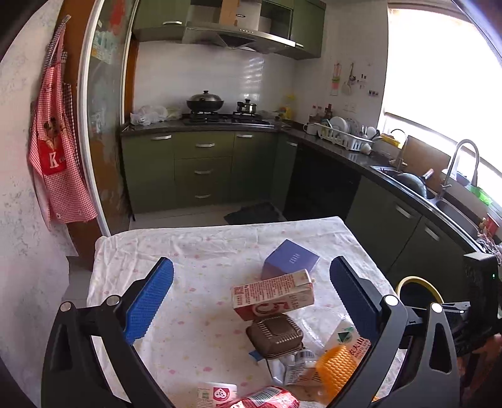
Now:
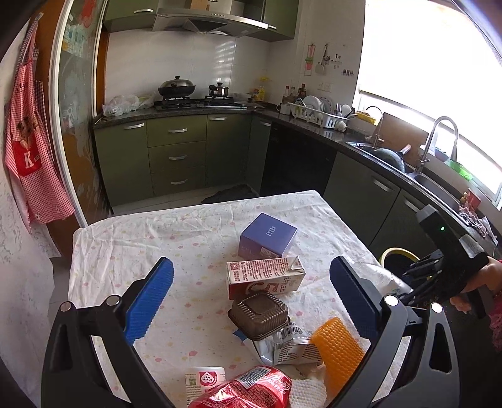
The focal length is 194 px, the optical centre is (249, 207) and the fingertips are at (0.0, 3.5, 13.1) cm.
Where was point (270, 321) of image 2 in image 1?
[285, 343]
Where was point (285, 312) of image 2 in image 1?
[300, 337]
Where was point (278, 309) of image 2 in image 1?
[294, 333]
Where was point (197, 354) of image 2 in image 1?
[212, 370]
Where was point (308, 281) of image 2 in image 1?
[325, 308]
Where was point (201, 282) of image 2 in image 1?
[222, 302]
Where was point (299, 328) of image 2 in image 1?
[312, 353]
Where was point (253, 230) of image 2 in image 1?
[277, 257]
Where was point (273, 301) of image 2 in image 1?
[290, 325]
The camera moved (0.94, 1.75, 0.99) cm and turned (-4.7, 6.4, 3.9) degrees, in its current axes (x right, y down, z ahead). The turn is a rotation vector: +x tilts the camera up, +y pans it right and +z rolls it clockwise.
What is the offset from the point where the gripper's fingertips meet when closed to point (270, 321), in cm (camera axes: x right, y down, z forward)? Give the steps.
Match in image 1: (285, 343)
Lens distortion: too large to triangulate
Estimated depth ≈ 20.9 cm
Right of the camera ≈ 2.7 cm
Down from the camera ≈ 14.2 cm
From the fingertips = (right, down, depth) - fingertips = (2.7, 14.2, 20.9) - (0.0, 3.5, 13.1) = (2.7, 10.7, 7.8) cm
Would closing now pinch that exact spot? no
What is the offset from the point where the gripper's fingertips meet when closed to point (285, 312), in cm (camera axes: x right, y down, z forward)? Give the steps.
Match in image 1: (300, 337)
Lens distortion: too large to triangulate
Estimated depth ≈ 22.3 cm
Right of the camera ≈ 4.7 cm
Down from the camera ≈ 13.7 cm
From the fingertips = (right, down, depth) - fingertips = (4.7, 13.7, 22.3) - (0.0, 3.5, 13.1) = (4.7, 10.2, 9.2) cm
Would closing now pinch that exact spot? no
